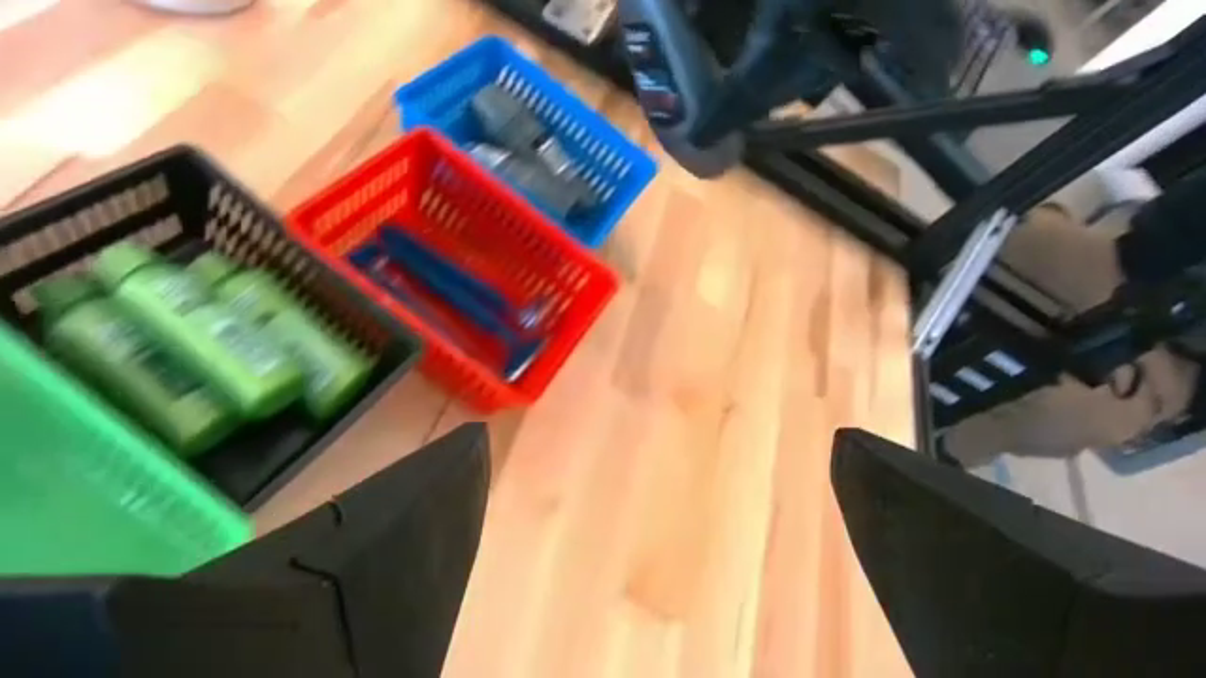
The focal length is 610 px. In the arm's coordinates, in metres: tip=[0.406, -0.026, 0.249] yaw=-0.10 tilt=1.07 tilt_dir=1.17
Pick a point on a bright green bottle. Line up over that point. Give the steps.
Bright green bottle: pixel (245, 366)
Spot straight below the gripper: (381, 667)
Gap right in the image ≈ -0.095 m
Gap up in the image ≈ 0.108 m
Image right, in the arm's axes = (cos(yaw), sin(yaw)) = (cos(-0.10), sin(-0.10)) = (0.995, -0.100)
Image up, in the arm's axes = (-sin(yaw), cos(yaw)) = (0.100, 0.995)
Move = gap right * image right + gap up * image up = -0.095 * (0.995, -0.100) + 0.108 * (0.100, 0.995) = (-0.084, 0.117) m
New position = tip + move = (0.406, -0.026) + (-0.084, 0.117) = (0.322, 0.091) m
Length of the move = sqrt((-0.084)^2 + 0.117^2) = 0.144 m
Lined up to begin with (within 0.02 m)? 0.144 >= 0.02, so no
